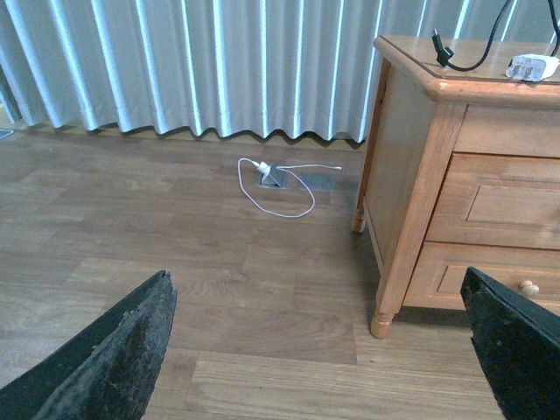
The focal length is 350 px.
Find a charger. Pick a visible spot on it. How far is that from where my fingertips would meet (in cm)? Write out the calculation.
Where the fingertips would meet: pixel (315, 278), depth ≈ 10.2 cm
Charger: pixel (531, 66), depth ≈ 38.6 cm
Forward = object depth − fingertip depth = 38.6 − 10.2 = 28.4 cm
Right of the fingertips ≈ 27.1 cm
Down from the fingertips ≈ -18.4 cm
Straight-line distance = √(forward² + right² + down²) = √(28.4² + 27.1² + (-18.4)²) = 43.4 cm
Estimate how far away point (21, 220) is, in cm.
100.4
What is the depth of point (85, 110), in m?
1.45
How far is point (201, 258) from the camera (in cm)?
90.7
